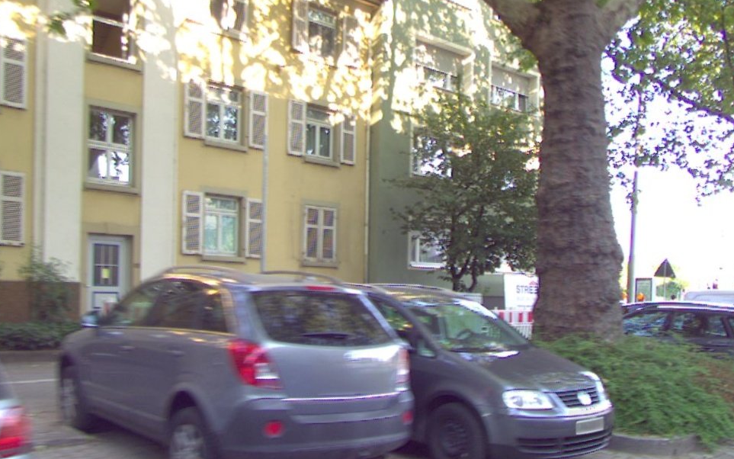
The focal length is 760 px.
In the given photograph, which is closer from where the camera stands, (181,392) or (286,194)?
(181,392)

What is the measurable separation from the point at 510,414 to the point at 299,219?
52.3 ft

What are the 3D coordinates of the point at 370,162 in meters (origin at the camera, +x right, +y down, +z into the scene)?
(0.07, -1.98, 24.01)

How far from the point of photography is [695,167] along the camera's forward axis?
2151 cm

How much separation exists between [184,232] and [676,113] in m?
13.7

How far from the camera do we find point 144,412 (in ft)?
20.4

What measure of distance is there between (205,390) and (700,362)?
6965mm

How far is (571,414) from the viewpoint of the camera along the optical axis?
6625 millimetres

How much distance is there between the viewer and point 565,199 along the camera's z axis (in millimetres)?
10128

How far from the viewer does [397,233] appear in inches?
952

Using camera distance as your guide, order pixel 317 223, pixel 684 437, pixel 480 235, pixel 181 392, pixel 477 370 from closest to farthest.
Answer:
pixel 181 392, pixel 477 370, pixel 684 437, pixel 480 235, pixel 317 223

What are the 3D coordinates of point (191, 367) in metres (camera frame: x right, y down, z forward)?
(-1.34, 1.01, 5.62)

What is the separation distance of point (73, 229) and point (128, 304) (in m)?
10.9

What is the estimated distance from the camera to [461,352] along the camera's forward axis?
22.8ft

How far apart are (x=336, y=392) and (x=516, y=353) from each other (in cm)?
237

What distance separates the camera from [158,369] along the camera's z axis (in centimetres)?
604

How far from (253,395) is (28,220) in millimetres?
13183

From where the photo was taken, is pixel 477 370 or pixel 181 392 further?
pixel 477 370

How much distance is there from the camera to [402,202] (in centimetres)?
2439

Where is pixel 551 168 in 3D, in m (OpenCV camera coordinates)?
(2.39, -0.74, 10.31)

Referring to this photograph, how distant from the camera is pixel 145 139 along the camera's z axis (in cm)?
1838

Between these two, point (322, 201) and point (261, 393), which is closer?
point (261, 393)

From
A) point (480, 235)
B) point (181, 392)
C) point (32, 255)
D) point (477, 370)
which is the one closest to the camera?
point (181, 392)
